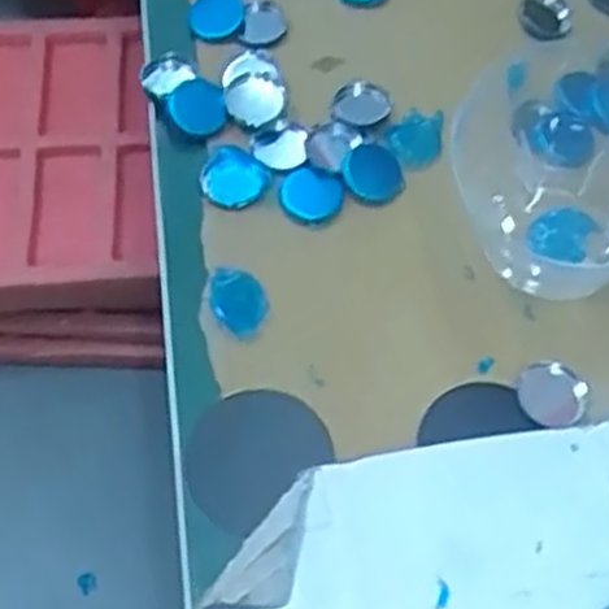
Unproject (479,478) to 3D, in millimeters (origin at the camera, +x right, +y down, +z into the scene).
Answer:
(44, 43, 244)

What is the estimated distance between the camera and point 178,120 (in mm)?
295

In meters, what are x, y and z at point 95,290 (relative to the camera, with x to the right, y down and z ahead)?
(-0.201, -0.014, 0.938)

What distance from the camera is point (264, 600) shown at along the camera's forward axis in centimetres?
23.1

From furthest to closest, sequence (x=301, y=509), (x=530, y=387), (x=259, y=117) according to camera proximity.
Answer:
(x=259, y=117) → (x=530, y=387) → (x=301, y=509)

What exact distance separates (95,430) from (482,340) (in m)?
0.802

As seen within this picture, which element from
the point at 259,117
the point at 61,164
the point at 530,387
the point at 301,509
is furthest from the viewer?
the point at 61,164

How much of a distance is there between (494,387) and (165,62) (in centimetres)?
14.2

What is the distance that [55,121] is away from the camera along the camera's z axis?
3.147 feet

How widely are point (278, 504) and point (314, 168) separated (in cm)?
10.3

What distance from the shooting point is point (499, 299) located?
27.9cm

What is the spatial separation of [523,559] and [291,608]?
0.189 feet

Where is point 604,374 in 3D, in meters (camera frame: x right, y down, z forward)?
(0.083, 0.019, 0.269)

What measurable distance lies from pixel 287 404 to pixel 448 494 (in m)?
0.049

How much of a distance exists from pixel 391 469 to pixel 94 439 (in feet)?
2.686

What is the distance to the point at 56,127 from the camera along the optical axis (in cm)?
95.5

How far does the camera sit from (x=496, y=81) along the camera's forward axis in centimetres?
30.4

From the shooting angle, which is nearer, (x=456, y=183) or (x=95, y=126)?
(x=456, y=183)

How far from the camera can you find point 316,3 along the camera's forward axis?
12.57 inches

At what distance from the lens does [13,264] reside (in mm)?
896

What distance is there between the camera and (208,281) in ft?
0.899

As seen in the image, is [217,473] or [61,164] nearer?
[217,473]

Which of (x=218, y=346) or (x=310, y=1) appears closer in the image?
(x=218, y=346)
